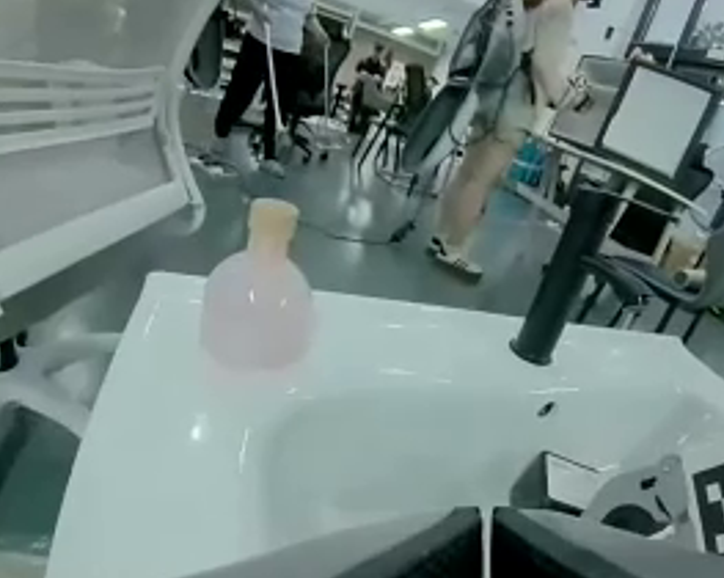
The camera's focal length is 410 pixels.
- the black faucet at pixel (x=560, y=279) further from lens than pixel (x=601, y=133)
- no
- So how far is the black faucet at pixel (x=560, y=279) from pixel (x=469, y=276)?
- 1.67 m
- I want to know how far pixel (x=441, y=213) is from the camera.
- 1.98 m
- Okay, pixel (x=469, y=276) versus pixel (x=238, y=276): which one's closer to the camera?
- pixel (x=238, y=276)
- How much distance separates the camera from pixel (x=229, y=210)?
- 2.00 m
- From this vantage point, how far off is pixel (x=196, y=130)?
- 3.22 m
